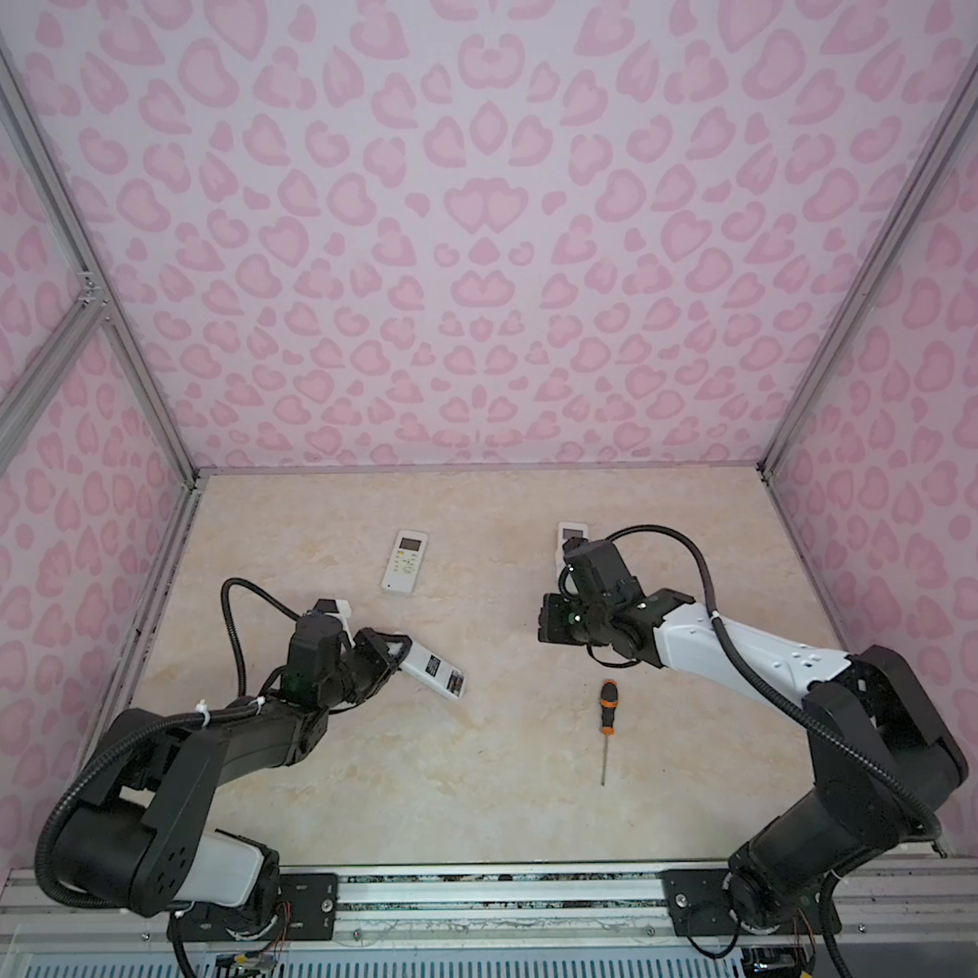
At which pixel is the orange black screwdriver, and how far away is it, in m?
(608, 698), 0.914 m
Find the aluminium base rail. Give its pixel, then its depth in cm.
(465, 906), 76.1 cm
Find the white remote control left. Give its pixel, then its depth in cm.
(406, 559), 106.8 cm
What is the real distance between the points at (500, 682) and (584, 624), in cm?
21.7
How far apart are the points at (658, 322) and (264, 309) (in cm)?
65.5
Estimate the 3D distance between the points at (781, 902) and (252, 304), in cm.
105.9
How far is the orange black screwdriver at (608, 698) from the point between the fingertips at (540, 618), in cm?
15.4
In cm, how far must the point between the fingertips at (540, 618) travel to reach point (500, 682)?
11.9
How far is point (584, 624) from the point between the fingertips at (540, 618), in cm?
14.5
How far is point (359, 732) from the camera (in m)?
0.89
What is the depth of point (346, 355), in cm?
106.5
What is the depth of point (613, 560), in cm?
72.1
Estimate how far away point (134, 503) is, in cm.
108.2
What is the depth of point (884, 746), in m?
0.46
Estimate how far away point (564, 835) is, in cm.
80.7
